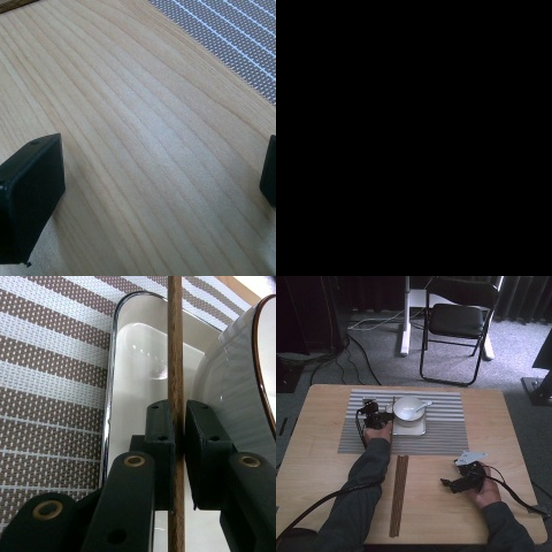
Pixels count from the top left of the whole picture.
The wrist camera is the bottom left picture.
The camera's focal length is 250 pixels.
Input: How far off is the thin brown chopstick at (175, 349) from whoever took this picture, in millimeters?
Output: ~104 mm
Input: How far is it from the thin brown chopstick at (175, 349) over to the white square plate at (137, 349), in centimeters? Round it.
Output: ~4 cm
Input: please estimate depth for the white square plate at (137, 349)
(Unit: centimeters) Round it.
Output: ~14 cm
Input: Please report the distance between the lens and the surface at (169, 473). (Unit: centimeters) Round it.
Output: ~8 cm
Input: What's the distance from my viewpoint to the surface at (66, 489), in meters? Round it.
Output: ~0.10 m
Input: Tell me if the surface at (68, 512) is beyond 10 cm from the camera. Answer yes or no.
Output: no
